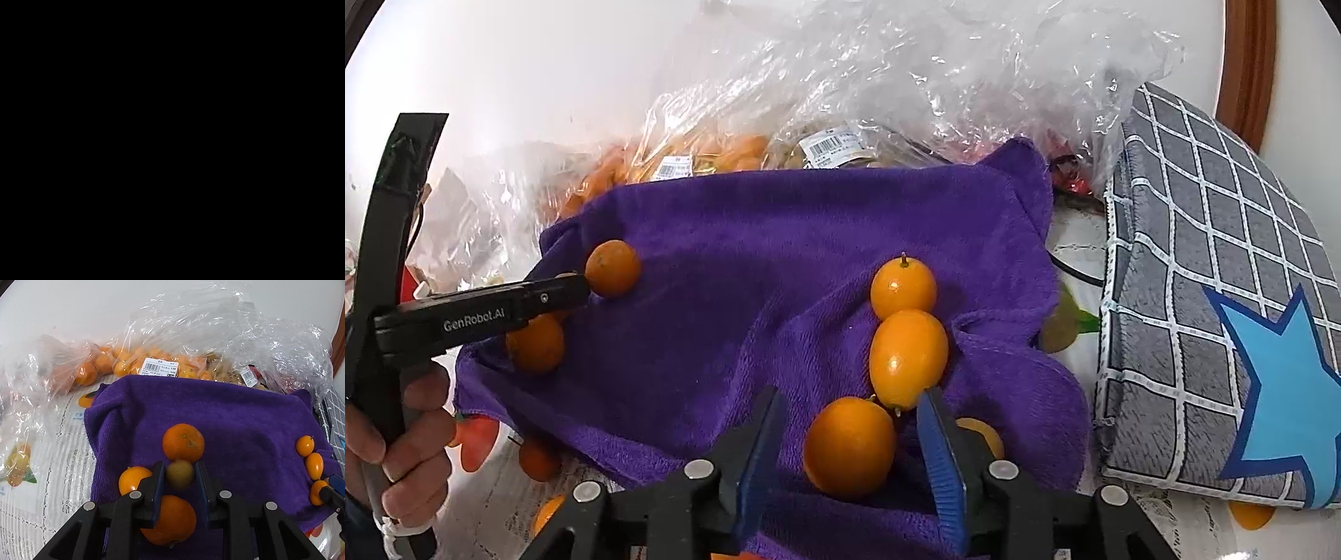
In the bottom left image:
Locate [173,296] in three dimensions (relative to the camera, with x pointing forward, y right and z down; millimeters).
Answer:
(204, -2, -217)

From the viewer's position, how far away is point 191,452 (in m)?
0.137

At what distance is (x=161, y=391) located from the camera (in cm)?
20.0

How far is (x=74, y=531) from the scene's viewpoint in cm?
4.7

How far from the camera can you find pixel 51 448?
5.71 inches

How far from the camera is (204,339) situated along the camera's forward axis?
0.828 ft

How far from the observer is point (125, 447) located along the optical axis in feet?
0.496

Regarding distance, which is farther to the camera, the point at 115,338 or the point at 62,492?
the point at 115,338

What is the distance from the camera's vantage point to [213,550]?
3.77 inches

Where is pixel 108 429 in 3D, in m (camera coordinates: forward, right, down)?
(0.136, -0.060, 0.008)

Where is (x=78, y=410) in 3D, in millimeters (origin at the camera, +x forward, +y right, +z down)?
(190, -134, -14)

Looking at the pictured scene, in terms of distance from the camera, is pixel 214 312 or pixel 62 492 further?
pixel 214 312

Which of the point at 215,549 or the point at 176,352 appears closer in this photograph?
the point at 215,549

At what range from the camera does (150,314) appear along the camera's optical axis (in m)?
0.224

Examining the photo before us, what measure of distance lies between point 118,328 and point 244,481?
325mm

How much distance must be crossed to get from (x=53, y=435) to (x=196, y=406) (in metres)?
0.202

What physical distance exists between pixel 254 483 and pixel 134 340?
276 mm

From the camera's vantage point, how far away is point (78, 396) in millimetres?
207

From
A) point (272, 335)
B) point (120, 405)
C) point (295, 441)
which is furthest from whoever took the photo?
point (272, 335)

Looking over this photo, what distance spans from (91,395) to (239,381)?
239 mm

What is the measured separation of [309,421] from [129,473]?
0.307m

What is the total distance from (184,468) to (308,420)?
0.267 meters

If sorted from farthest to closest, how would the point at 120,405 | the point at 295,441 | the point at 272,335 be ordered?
the point at 272,335, the point at 295,441, the point at 120,405
